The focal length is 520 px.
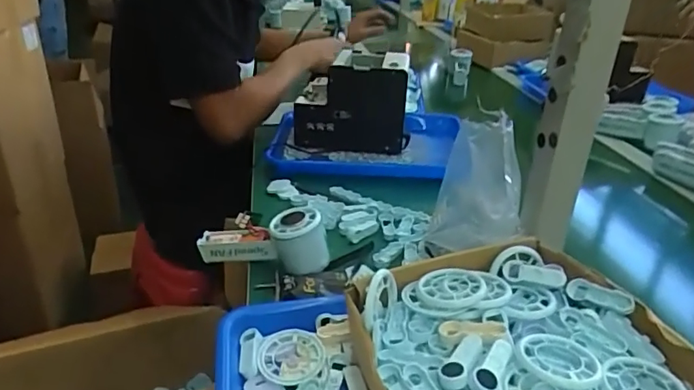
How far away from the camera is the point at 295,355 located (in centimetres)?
45.2

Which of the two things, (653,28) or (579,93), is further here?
(653,28)

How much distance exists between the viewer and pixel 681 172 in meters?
0.748

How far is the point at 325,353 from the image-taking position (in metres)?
0.453

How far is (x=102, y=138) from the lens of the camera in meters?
1.776

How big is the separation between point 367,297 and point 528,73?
0.981m

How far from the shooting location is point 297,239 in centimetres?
54.0

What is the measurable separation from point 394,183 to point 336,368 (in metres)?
0.380

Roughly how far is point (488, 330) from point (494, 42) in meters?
1.102

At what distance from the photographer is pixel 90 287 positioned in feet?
4.770

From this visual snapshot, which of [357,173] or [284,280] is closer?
[284,280]

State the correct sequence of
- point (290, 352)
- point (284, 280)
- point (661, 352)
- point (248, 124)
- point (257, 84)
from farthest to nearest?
point (248, 124)
point (257, 84)
point (284, 280)
point (290, 352)
point (661, 352)

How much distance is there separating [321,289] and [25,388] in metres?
0.578

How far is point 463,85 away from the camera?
124.6cm

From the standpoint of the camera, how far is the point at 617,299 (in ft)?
1.323

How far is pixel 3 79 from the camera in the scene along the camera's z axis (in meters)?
1.289

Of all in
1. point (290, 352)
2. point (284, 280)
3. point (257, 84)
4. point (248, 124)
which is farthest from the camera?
point (248, 124)

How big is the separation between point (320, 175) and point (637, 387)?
1.704 feet

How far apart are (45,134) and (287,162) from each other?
0.985 metres

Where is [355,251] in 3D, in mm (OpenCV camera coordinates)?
(10, 66, 605)

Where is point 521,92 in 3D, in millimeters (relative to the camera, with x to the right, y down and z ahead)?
(423, -249, 1248)

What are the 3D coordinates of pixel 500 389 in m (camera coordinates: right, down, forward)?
(0.102, 0.129, 0.342)

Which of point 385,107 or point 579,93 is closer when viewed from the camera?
point 579,93
